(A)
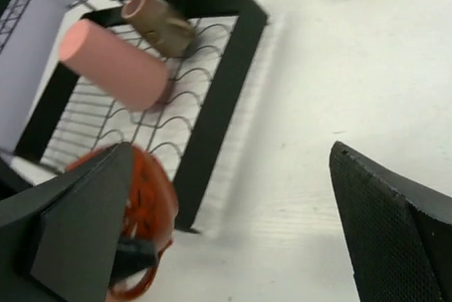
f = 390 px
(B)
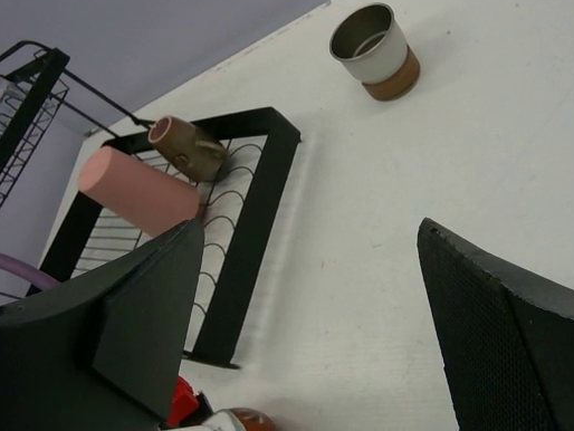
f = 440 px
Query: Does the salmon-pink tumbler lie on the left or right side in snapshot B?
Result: Left.
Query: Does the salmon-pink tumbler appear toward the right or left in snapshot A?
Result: Left.
